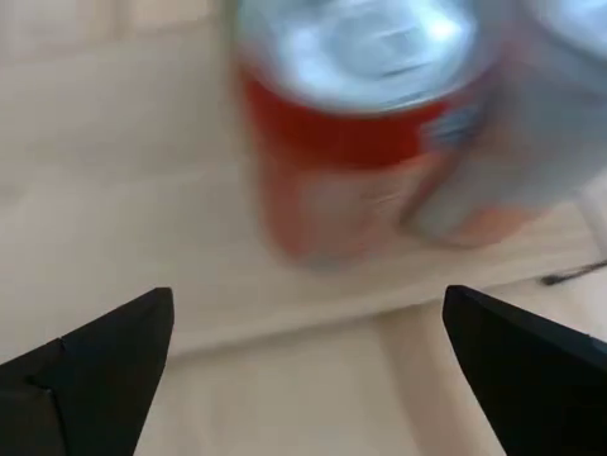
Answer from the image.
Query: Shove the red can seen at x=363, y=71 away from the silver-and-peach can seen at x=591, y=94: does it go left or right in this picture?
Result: left
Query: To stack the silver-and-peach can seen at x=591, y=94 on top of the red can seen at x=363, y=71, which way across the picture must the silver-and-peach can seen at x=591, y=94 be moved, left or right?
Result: left
